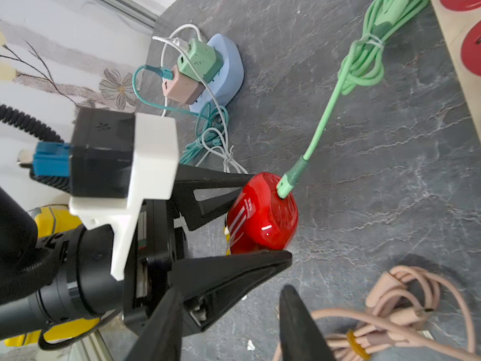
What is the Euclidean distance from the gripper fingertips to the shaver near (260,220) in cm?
7.9 cm

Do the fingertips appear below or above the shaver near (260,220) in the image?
below

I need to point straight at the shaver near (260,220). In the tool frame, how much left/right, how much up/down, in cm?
2.1 cm to the right; 2.6 cm down

